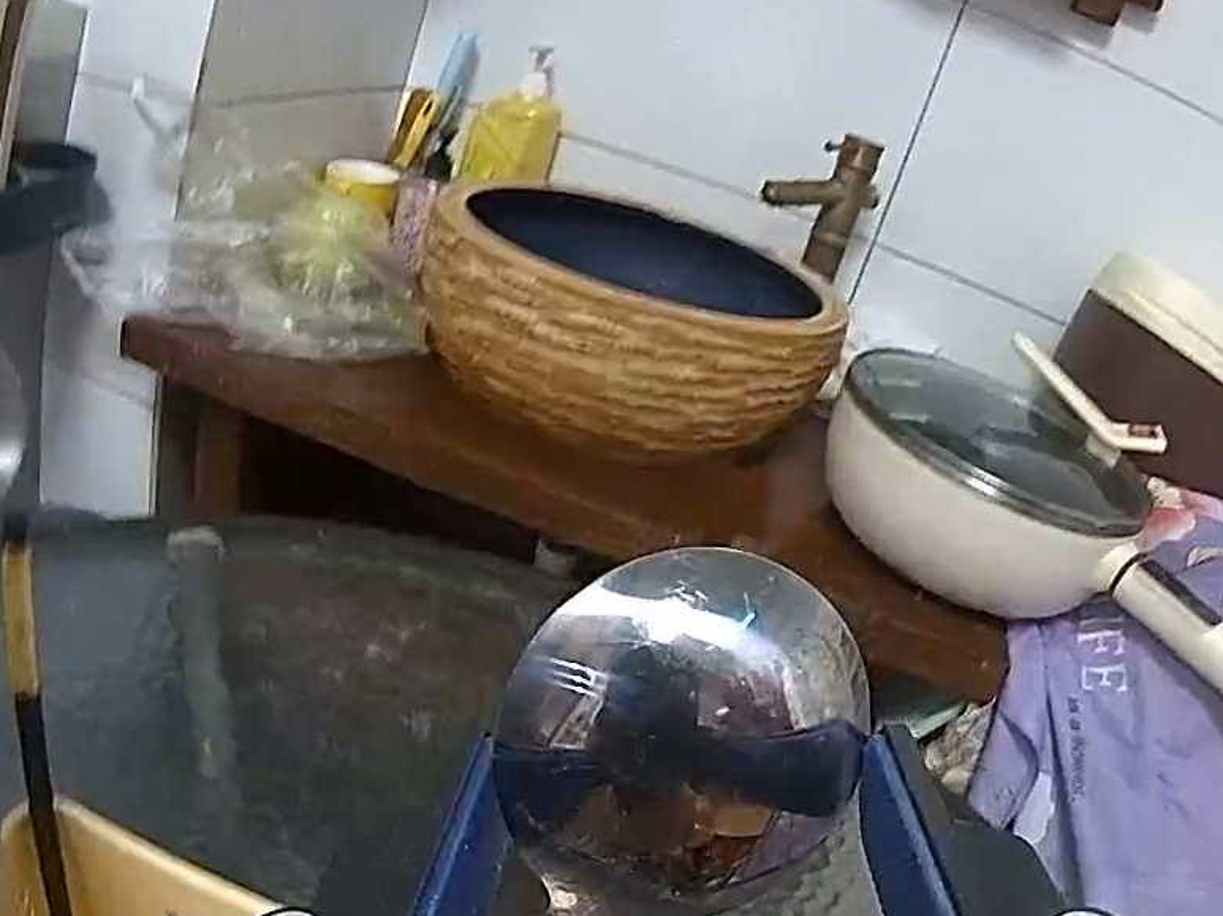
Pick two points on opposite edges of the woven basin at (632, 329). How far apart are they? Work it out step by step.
Real size ≈ 33.8 cm
Edge pixels: (428, 253), (811, 399)
Size in pixels = √((811 - 428)² + (399 - 253)²) = 410 px
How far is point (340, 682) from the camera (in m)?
0.481
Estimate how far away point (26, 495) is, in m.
0.915
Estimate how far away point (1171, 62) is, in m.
0.909
